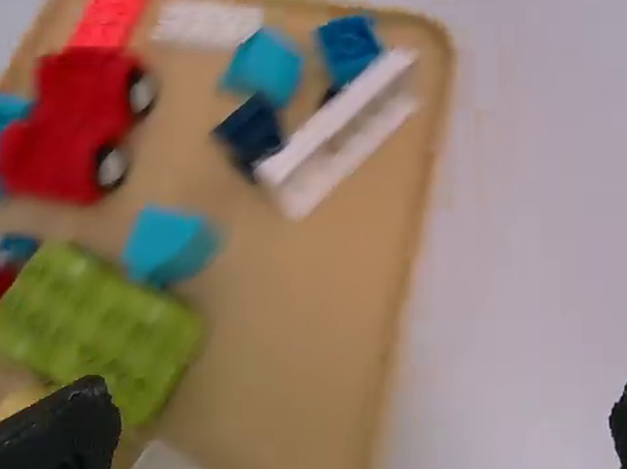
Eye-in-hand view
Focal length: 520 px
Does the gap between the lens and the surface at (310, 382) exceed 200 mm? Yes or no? Yes
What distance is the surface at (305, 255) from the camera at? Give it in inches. ~10.6 in
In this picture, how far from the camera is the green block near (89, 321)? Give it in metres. ~0.249 m
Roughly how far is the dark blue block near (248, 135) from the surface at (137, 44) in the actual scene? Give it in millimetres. ~126 mm
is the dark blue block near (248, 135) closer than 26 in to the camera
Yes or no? Yes
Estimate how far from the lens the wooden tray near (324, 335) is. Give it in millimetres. ~255 mm
